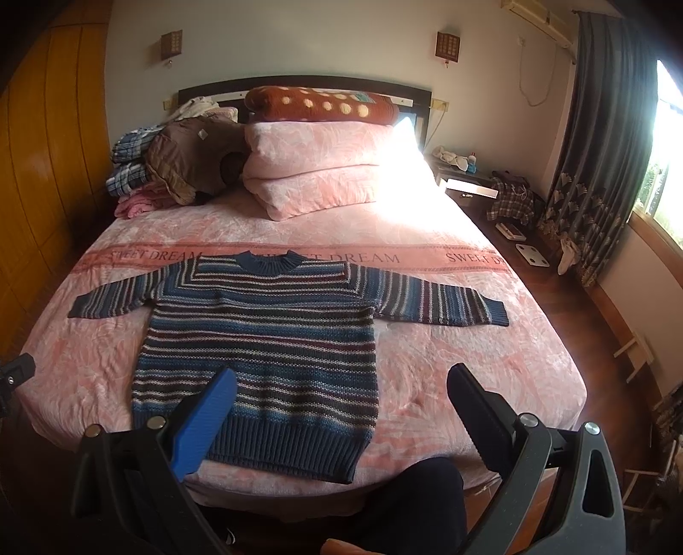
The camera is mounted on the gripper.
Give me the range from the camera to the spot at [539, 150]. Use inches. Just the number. 70.5
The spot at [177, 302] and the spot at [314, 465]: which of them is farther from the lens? spot at [177, 302]
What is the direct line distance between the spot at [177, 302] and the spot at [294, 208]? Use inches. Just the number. 19.7
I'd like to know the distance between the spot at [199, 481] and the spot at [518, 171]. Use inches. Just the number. 118.2
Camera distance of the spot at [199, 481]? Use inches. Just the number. 11.8
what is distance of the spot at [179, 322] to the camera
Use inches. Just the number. 19.8
